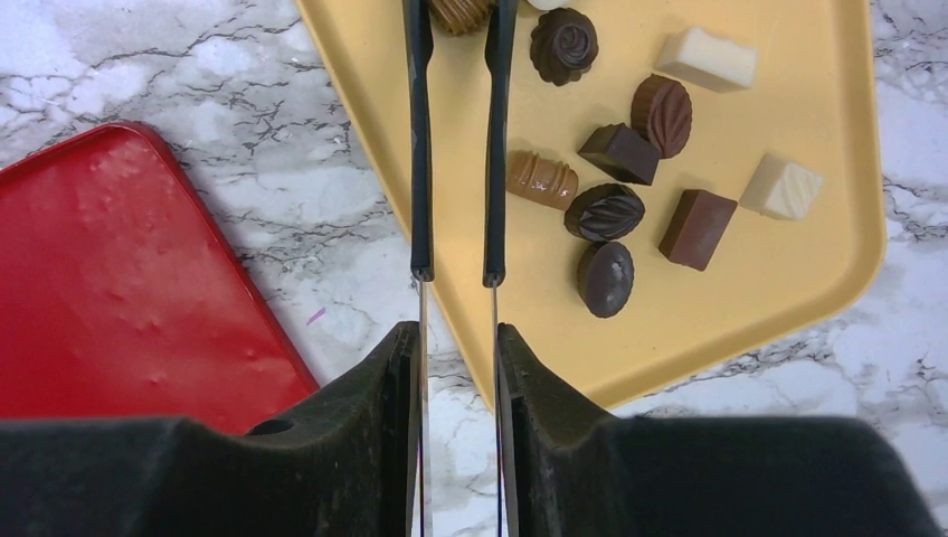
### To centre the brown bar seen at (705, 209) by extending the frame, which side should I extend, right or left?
right

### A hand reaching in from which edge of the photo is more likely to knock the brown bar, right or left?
right

